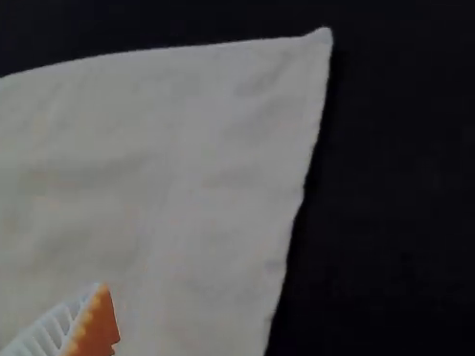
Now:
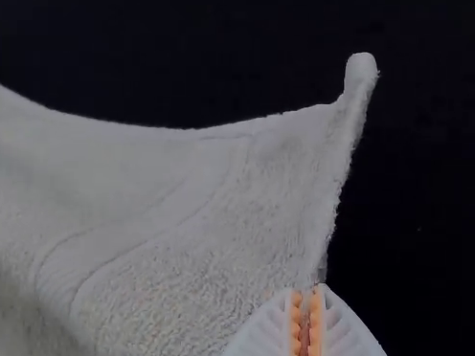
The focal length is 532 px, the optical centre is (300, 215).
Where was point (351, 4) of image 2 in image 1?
[238, 20]
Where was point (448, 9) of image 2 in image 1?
[310, 9]
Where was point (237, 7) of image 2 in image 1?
[155, 38]
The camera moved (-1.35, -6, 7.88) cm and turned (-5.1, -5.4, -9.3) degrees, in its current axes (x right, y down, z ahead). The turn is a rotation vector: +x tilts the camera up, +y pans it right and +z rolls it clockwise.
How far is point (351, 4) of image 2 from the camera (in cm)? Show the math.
Match in image 1: (238, 20)
Lens distortion: too large to triangulate
Depth by eye ≈ 26.9 cm
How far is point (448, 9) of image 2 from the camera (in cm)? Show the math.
Match in image 1: (310, 9)
Lens distortion: too large to triangulate
Depth by eye ≈ 25.1 cm
